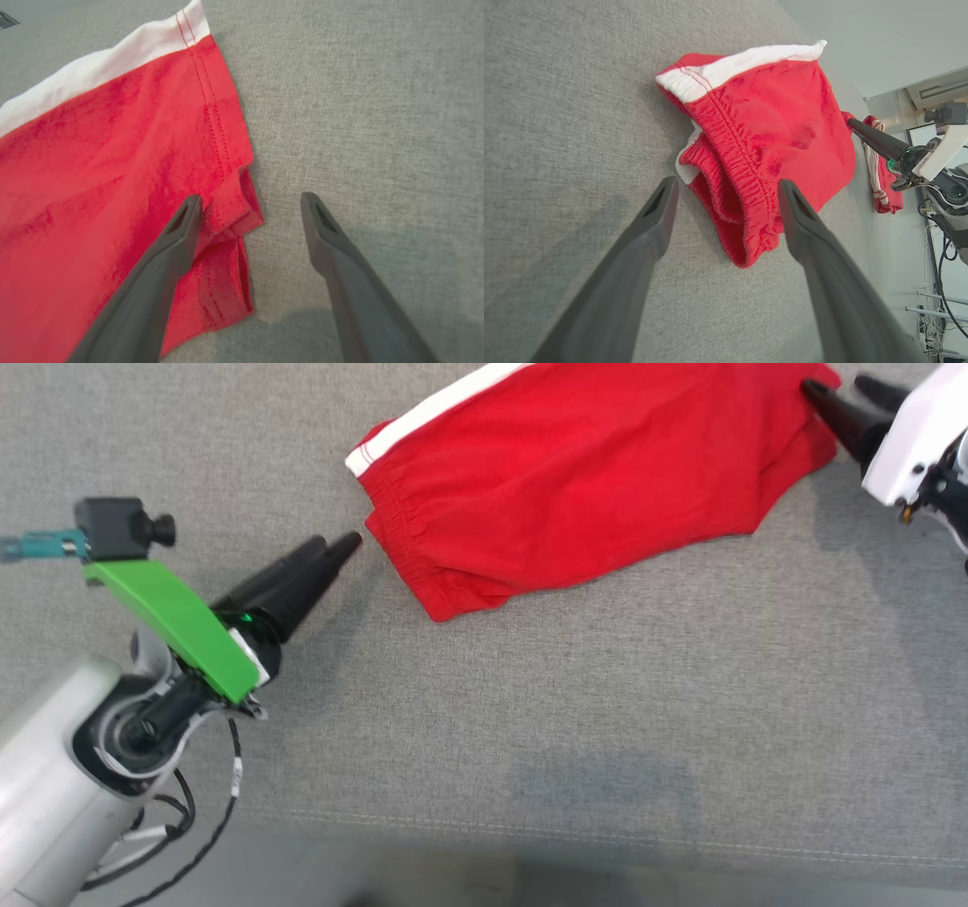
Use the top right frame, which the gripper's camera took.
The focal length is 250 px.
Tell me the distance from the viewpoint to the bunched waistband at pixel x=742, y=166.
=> About 13.0cm
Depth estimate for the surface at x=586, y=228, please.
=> About 10.8cm
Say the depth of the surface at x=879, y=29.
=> About 71.2cm
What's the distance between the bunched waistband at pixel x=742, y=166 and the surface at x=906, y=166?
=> About 28.5cm
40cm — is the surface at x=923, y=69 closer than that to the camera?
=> No
